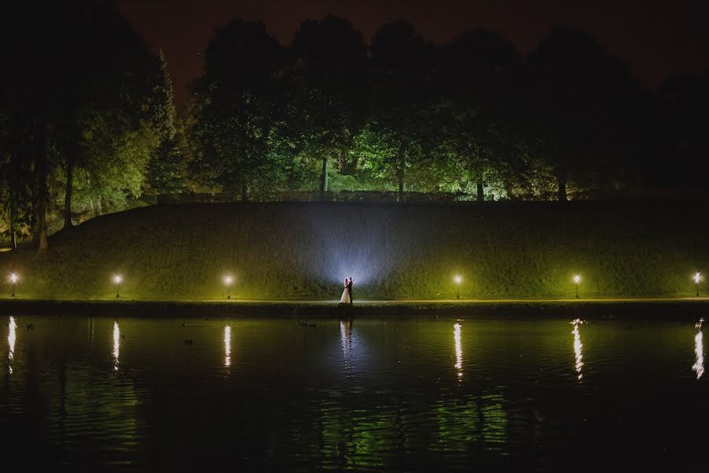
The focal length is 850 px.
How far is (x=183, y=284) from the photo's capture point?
168 feet

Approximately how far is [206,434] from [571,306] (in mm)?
29199

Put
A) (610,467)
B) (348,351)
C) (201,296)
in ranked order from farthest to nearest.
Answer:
(201,296) → (348,351) → (610,467)

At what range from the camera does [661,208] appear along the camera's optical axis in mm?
58562

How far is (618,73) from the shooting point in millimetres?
67625

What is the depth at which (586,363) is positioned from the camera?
86.9 ft

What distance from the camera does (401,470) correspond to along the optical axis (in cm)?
1480

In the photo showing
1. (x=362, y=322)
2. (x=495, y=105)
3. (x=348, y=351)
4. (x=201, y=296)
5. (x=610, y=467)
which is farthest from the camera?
(x=495, y=105)

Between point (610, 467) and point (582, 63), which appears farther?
point (582, 63)

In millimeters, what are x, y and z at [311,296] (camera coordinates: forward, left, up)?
(50375, 2552, -3535)

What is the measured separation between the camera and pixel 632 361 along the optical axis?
2666cm

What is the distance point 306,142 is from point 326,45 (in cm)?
784

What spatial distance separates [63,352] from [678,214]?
142ft

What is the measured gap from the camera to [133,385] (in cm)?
2283

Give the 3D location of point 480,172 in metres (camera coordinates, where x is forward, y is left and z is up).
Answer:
(64.25, -9.59, 4.87)

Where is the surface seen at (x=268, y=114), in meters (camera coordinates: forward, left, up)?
(66.31, 6.75, 9.52)

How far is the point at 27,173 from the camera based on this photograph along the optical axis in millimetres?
56344

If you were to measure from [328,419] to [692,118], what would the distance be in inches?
2667

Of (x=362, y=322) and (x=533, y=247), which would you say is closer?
(x=362, y=322)

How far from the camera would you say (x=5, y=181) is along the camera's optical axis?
5659cm

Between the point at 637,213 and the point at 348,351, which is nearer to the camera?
the point at 348,351

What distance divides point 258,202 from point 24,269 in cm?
1632

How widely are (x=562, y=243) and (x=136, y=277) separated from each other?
87.4ft
